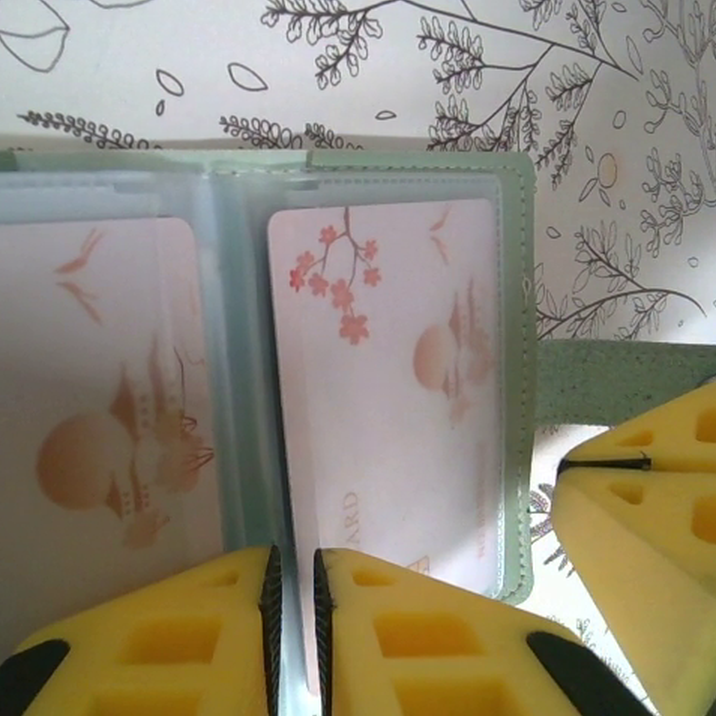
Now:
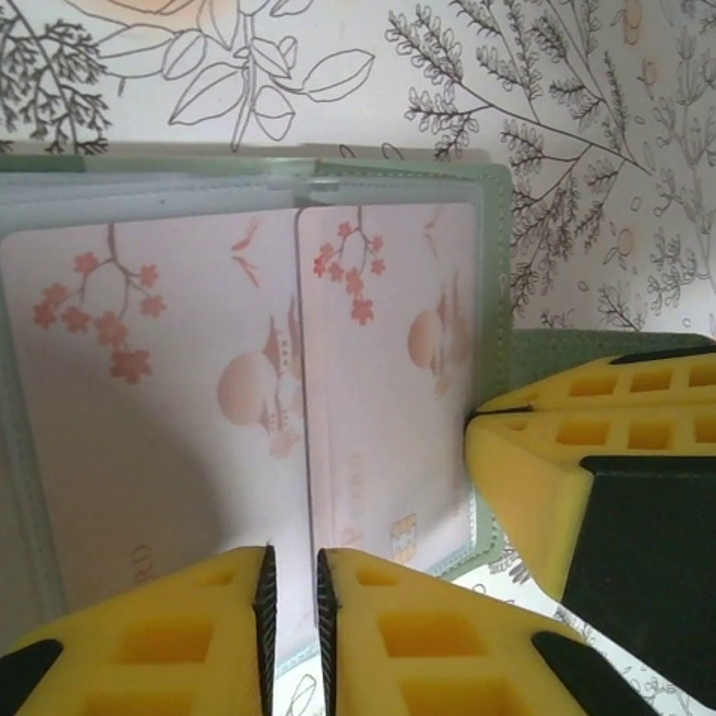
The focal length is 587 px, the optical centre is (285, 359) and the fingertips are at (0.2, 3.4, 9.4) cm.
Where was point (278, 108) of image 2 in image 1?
[38, 22]
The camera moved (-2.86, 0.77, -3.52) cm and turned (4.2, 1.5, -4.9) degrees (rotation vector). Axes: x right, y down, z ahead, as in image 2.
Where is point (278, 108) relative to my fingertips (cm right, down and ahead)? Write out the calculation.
Same point in image 1: (38, 22)
Lens distortion: small
With the camera's turn undone = (38, 22) rotated by (-4.2, -1.5, 4.9) degrees = (57, 54)
Disparity in x = 57 − 278 = -221 px
Pixels from centre = 57 − 285 = -228 px
Depth = (focal length × move right − pixels from centre × move ahead) / disparity = (587 × (-2.86) − (-228) × (-3.52)) / (-221) = (-1678.82 − 802.56) / (-221) = -2481.38 / (-221) = 11.2 cm
Right of the camera = (x − centre x) × depth / focal length = (278 − 285) × 11.2 / 587 = -0.1 cm
Down from the camera = (y − centre y) × depth / focal length = (108 − 359) × 11.2 / 587 = -4.8 cm
From the fingertips = (right, down, depth) − fingertips = (-0.1, -4.8, 11.2) − (0.2, 3.4, 9.4) = (-0.3, -8.2, 1.8) cm
Between the fingers? no
